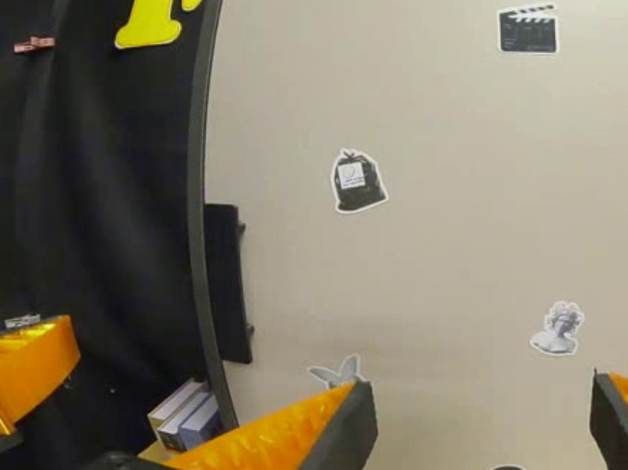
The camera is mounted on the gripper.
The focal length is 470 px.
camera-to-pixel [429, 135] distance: 11.9 inches.
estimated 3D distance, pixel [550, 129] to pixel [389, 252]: 5.9 inches.
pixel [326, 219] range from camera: 13.2 inches.
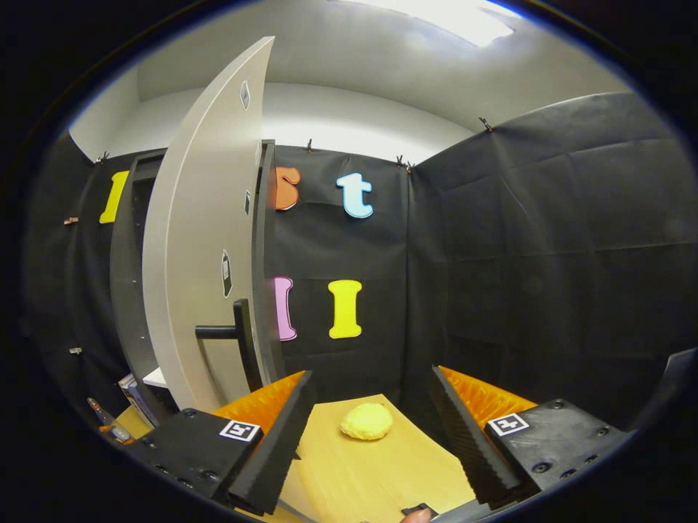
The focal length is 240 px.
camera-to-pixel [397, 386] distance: 42.7 inches.
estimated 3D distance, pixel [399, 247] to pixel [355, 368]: 28.3 inches.
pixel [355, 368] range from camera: 40.6 inches.
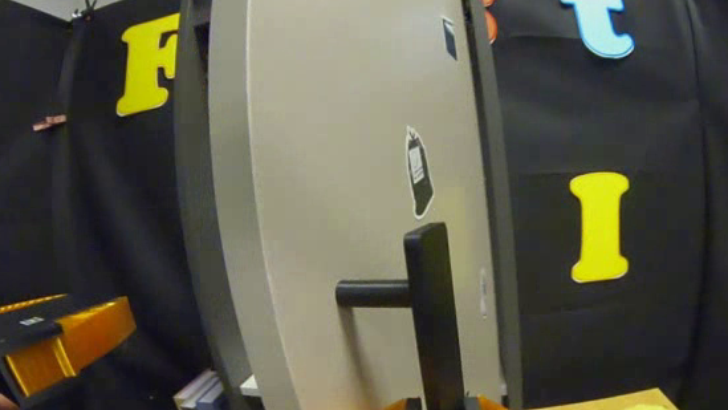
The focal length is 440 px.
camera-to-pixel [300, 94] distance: 5.4 inches.
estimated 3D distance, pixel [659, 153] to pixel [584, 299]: 18.3 inches.
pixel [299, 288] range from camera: 4.9 inches.
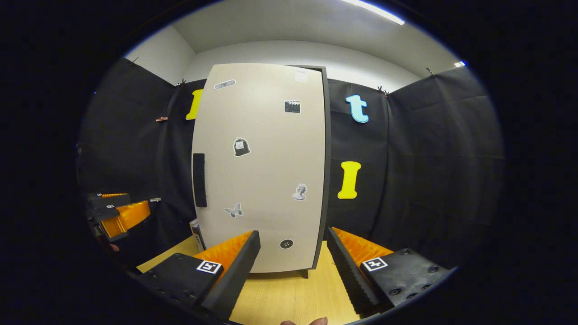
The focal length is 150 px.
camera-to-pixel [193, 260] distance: 2.4 inches.
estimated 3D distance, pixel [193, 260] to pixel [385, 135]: 49.5 inches.
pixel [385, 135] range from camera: 37.4 inches.
